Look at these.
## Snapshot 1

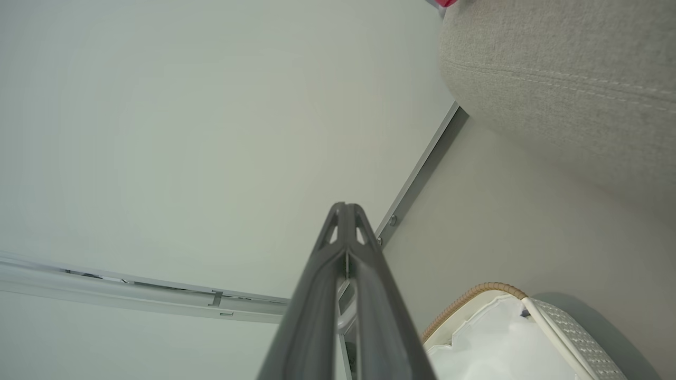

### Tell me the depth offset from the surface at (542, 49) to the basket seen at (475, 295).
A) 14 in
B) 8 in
B)

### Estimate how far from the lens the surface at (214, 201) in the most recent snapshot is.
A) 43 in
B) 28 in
B)

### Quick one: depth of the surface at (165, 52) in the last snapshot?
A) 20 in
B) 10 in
A)

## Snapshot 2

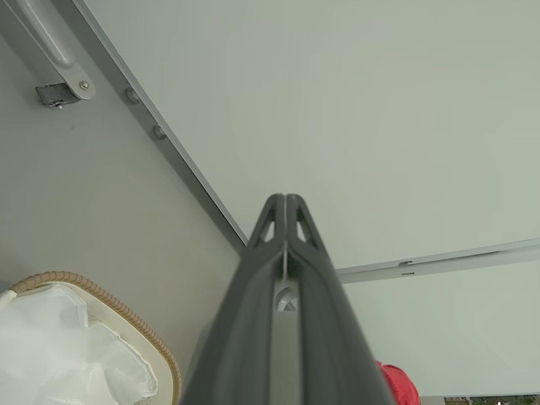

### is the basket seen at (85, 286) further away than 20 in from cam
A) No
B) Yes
A)

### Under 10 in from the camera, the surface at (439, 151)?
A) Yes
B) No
B)

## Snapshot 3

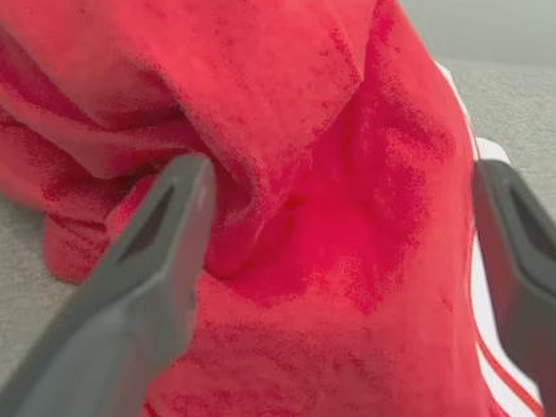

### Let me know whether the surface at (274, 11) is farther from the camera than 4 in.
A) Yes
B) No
A)

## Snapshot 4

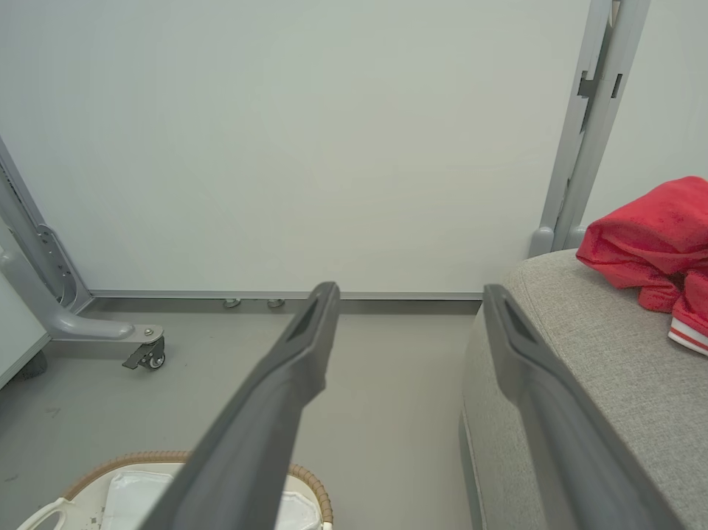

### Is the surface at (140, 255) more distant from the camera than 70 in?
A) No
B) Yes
A)

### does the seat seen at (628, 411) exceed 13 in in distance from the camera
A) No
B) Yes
A)

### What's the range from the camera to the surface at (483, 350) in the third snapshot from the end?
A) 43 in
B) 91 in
A)

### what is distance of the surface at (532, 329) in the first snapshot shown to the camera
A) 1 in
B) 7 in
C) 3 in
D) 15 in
D)

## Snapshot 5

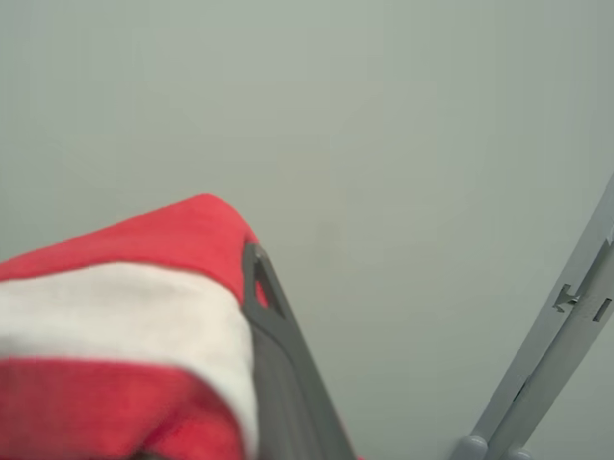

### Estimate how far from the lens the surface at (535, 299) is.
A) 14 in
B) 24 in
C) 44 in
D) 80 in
B)

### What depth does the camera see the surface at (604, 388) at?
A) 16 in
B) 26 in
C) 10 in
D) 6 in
B)

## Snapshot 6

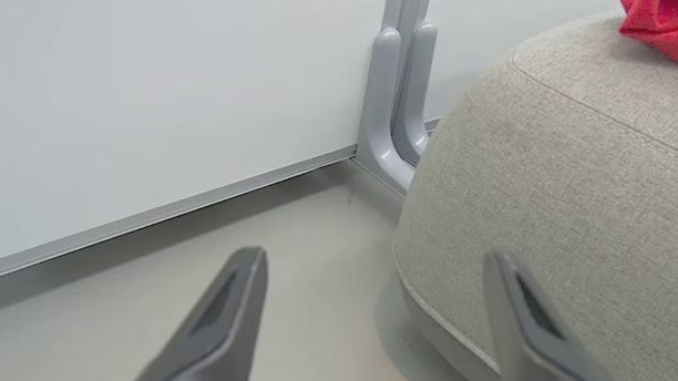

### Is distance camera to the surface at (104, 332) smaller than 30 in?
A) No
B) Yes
B)

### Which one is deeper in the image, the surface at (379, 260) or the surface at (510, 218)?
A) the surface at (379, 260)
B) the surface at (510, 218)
A)

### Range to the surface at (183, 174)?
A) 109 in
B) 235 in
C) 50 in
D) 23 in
D)

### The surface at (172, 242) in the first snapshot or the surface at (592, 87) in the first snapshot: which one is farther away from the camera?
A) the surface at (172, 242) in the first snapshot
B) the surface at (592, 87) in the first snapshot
A)

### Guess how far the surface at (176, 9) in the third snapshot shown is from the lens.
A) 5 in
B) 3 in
A)

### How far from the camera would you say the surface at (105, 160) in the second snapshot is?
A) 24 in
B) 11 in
A)

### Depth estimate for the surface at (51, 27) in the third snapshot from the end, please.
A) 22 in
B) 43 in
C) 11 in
A)

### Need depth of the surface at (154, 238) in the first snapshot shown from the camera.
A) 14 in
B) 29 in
B)

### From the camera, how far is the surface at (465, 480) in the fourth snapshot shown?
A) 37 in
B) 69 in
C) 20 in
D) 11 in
C)

